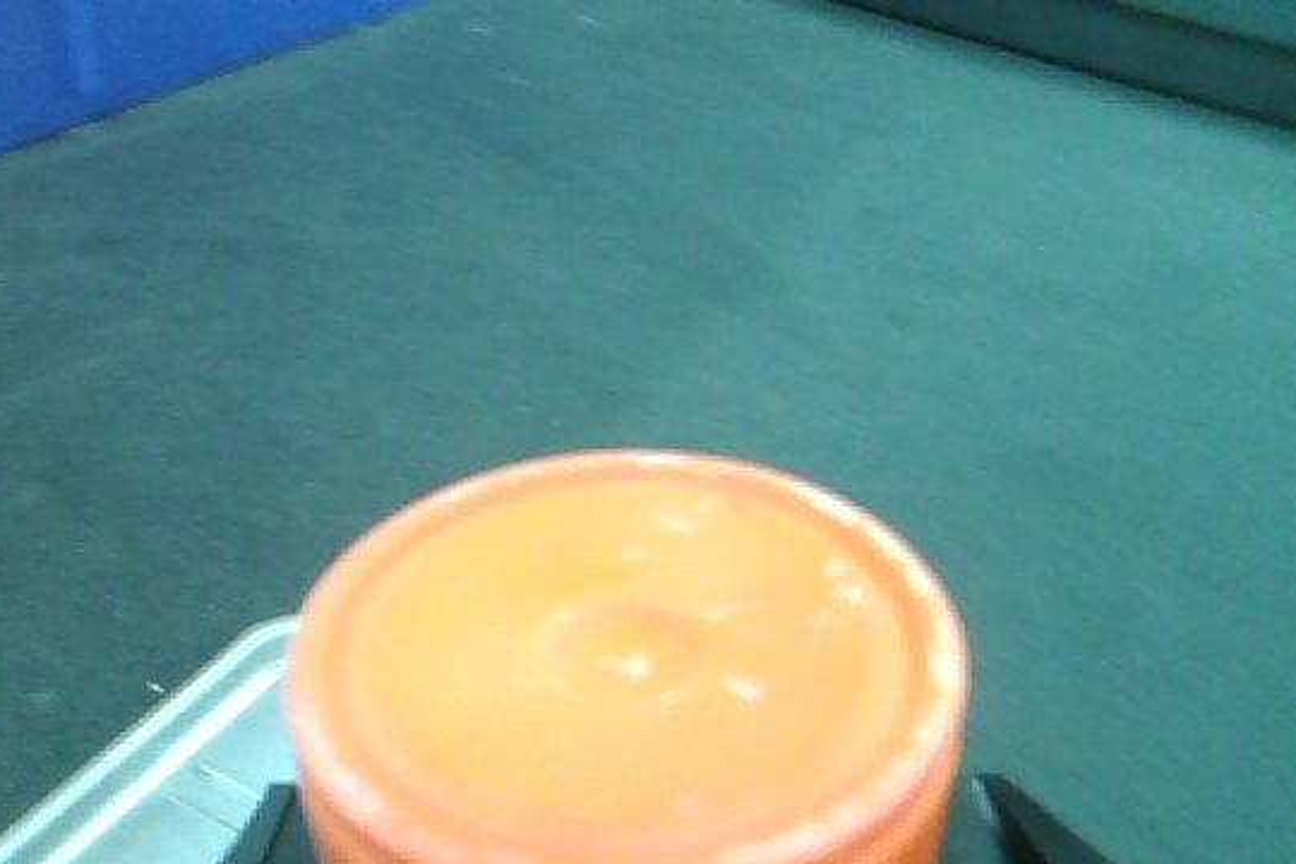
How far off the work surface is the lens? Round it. roughly 0.21 m
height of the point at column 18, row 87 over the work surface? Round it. roughly 0.02 m
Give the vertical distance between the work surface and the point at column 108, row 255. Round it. roughly 0.00 m
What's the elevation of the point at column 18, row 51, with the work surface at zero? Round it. roughly 0.03 m
